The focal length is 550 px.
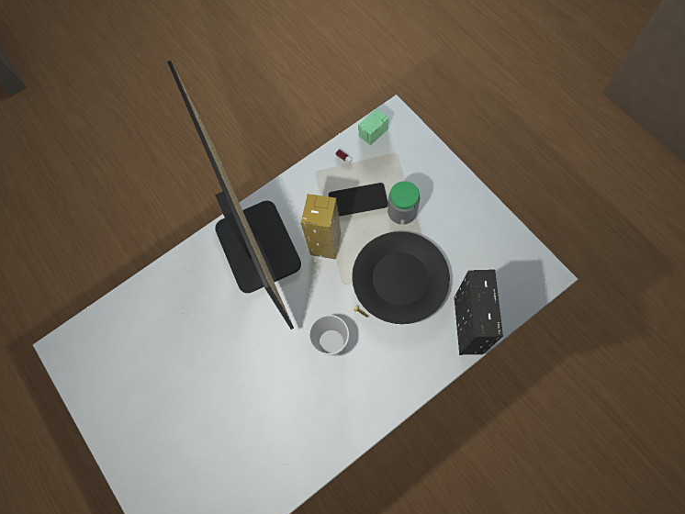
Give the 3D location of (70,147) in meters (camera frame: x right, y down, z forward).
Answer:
(-1.214, -0.489, 2.436)

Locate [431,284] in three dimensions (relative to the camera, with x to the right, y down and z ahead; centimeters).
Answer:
(21.8, 6.7, 136.5)

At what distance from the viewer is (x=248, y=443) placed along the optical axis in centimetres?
126.6

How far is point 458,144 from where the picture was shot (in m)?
2.346

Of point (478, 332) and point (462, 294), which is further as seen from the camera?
point (462, 294)

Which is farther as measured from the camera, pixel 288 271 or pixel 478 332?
pixel 288 271

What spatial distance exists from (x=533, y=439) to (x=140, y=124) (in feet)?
6.778

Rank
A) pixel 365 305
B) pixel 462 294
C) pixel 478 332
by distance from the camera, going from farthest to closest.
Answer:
pixel 365 305, pixel 462 294, pixel 478 332

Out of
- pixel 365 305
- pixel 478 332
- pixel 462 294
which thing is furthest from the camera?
pixel 365 305

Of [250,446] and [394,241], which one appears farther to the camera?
[394,241]

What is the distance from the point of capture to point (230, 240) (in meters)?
1.428

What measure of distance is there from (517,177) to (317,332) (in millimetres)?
1349

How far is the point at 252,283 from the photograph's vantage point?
4.545 feet

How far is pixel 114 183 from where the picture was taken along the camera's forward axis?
2.363 m

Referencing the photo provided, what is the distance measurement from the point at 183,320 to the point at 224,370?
16.7cm

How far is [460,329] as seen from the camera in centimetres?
128.2

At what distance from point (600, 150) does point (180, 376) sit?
1904 mm

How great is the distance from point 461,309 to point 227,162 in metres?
1.449

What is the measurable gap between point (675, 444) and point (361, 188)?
1437 mm

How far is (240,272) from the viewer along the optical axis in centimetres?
139.7

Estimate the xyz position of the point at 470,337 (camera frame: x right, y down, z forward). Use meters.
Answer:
(0.268, 0.168, 1.161)

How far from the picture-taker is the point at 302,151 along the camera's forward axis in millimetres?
2370

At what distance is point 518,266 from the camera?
1.377m
